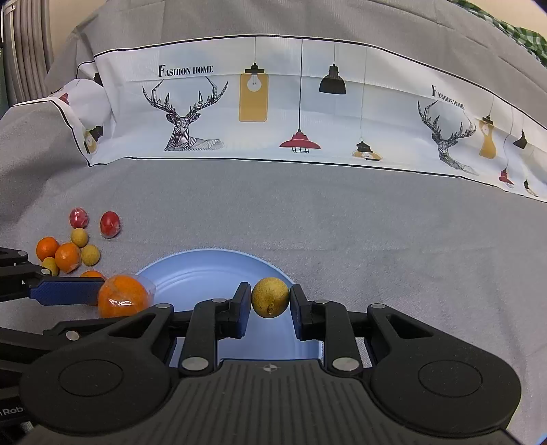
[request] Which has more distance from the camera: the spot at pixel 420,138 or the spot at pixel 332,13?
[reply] spot at pixel 420,138
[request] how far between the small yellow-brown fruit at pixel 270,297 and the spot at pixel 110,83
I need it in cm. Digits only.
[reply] 59.5
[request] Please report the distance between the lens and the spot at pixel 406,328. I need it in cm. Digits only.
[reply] 7.7
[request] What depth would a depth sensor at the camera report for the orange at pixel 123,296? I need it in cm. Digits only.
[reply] 13.4
